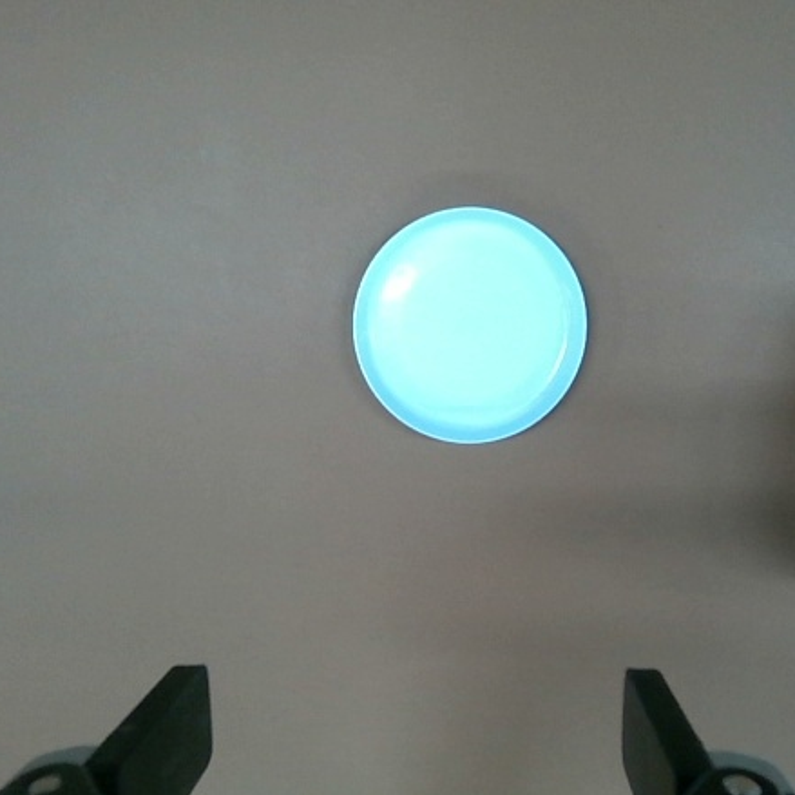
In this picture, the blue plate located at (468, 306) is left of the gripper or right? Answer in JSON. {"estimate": "right"}
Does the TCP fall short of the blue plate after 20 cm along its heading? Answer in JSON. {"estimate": true}
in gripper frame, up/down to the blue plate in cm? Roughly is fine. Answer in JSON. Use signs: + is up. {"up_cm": 14}
